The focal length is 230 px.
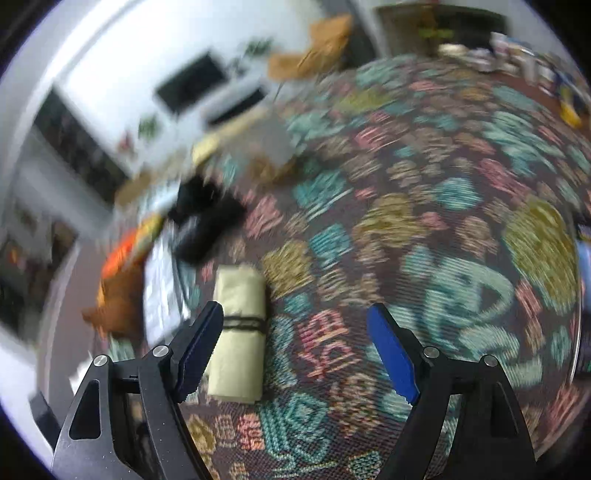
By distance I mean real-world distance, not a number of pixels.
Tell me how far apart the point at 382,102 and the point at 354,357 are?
380mm

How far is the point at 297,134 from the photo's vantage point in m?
0.351

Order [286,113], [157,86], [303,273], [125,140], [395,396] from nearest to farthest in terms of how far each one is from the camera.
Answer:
[395,396]
[303,273]
[286,113]
[157,86]
[125,140]

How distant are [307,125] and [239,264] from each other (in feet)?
0.882

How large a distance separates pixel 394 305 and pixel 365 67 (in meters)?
0.628

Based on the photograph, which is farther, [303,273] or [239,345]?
[303,273]

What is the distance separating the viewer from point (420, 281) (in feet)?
0.485

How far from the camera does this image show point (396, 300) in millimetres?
150

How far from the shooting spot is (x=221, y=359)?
0.145 meters

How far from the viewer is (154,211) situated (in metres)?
0.388

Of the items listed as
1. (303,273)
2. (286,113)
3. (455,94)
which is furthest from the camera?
(286,113)

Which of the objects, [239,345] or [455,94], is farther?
[455,94]

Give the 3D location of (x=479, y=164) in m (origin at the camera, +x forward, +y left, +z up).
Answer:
(0.173, -0.201, 0.086)

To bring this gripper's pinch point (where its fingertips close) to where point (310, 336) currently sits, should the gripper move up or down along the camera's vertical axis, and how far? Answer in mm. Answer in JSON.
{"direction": "down", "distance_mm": 33}

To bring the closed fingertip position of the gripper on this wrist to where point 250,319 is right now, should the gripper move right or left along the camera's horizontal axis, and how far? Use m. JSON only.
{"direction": "left", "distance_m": 0.033}

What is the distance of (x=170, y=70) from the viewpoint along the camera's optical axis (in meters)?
1.870

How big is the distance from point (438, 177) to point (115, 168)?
11.835 ft

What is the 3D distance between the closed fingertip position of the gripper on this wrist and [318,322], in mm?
49

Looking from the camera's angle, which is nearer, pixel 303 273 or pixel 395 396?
pixel 395 396

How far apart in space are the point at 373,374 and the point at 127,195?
3260mm

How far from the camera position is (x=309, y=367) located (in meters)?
0.150

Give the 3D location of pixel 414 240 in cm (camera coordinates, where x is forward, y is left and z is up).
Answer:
(16.8, -10.0, 0.4)

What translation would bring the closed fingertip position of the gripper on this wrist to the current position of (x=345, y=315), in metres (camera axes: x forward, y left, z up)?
(0.032, -0.038, -0.016)

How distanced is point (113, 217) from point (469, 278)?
160.74 inches

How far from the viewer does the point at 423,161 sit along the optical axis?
210 millimetres

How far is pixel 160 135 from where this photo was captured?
2.398m

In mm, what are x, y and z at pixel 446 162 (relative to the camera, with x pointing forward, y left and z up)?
(196, -167, 90)
